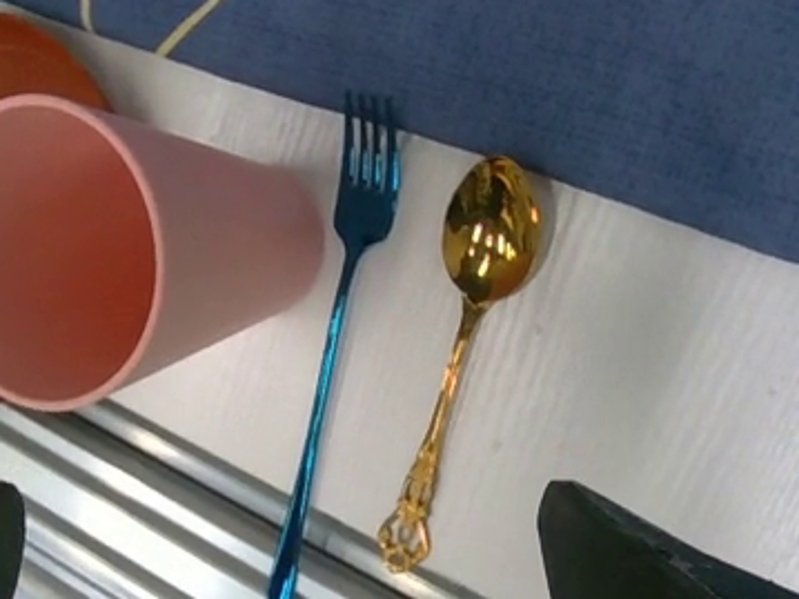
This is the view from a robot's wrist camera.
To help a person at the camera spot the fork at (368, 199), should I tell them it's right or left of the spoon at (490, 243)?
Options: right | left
left
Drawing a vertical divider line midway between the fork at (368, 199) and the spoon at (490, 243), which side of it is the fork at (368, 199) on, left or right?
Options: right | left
left
